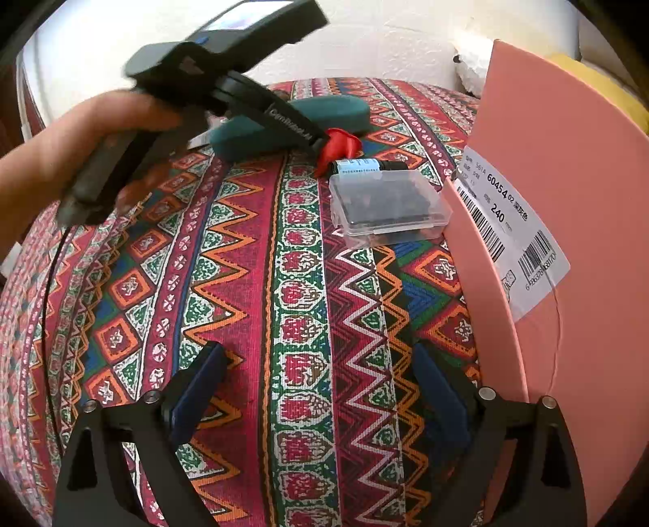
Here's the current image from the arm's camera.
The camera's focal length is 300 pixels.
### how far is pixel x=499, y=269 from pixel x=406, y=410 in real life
roughly 3.1 in

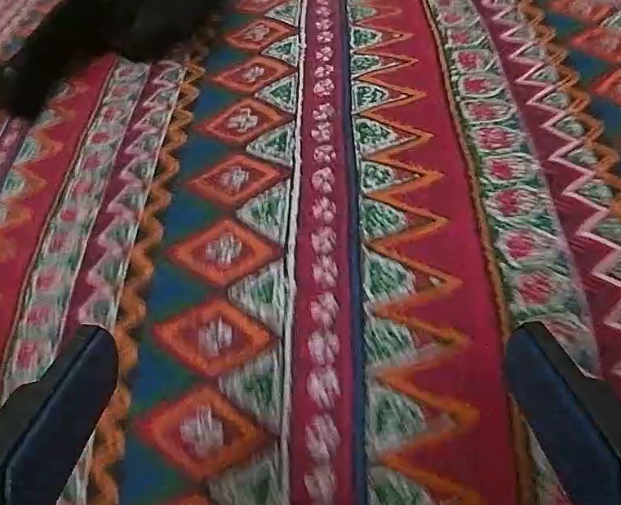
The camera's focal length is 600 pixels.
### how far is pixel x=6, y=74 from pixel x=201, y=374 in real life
roughly 10.2 in

